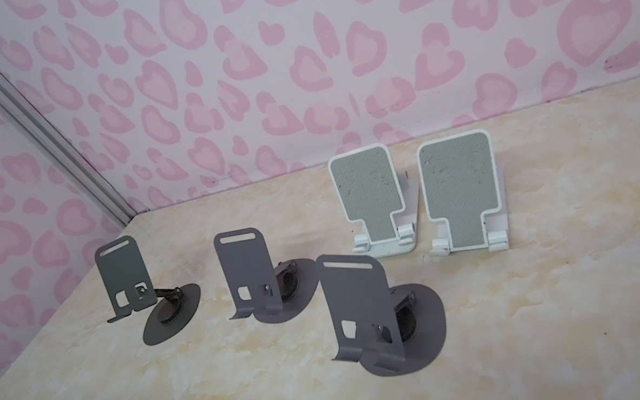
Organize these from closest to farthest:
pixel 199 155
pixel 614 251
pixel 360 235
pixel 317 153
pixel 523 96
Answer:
pixel 614 251
pixel 360 235
pixel 523 96
pixel 317 153
pixel 199 155

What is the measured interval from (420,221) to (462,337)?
14.1cm

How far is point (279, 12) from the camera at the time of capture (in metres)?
0.506

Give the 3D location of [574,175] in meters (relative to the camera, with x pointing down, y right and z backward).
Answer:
(-0.023, 0.247, -0.329)

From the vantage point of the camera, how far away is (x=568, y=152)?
0.353 m

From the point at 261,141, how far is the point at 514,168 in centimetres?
41.3

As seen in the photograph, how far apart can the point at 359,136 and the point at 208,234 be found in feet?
0.919

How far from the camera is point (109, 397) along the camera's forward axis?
428 mm

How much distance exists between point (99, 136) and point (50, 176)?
0.441 ft

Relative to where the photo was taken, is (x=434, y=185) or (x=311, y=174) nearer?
(x=434, y=185)

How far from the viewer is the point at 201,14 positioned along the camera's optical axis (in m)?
0.543

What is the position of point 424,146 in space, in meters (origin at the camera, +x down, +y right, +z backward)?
(-0.044, 0.094, -0.319)

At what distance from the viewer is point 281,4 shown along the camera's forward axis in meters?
0.499

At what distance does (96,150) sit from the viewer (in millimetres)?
781

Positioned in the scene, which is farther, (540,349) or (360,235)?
(360,235)

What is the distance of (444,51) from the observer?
0.465 meters

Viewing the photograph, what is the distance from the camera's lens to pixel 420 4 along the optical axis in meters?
0.444

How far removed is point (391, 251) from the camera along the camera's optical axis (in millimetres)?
364

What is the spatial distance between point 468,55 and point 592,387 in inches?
14.99

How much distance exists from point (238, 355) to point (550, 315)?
0.293 metres

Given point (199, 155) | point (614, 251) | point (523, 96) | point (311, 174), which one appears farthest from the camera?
point (199, 155)

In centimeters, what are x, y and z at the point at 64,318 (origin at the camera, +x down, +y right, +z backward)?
(18.1, -40.6, -62.5)

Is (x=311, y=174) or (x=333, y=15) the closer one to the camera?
(x=333, y=15)
